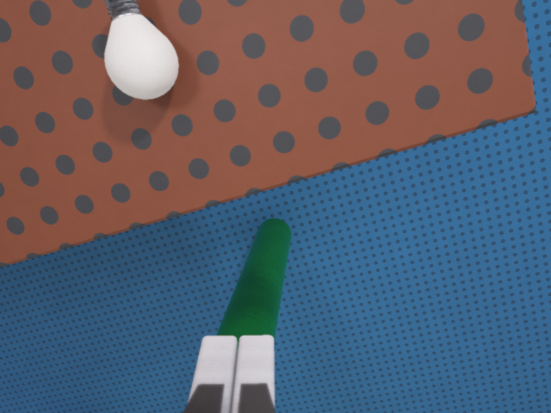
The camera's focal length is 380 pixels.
Estimate how far from the lens the bulb at pixel column 138, row 52 is. 154 mm or so.
From the camera, how far is the spot at column 417, row 385? Somewhere near 1105 mm.
From where this photo was taken, how far away is the spot at column 530, row 17? I'd say 796 mm.
Compute the depth of the spot at column 269, row 237 in camera coordinates. About 863 mm from the camera.
Estimate the true distance between the bulb at pixel column 138, row 52 and the spot at column 111, row 147. The distance is about 63 mm.
How far does the camera sit from the spot at column 524, row 244? It's 946 mm away.
please estimate depth for the spot at column 418, row 310 The depth is 1031 mm.
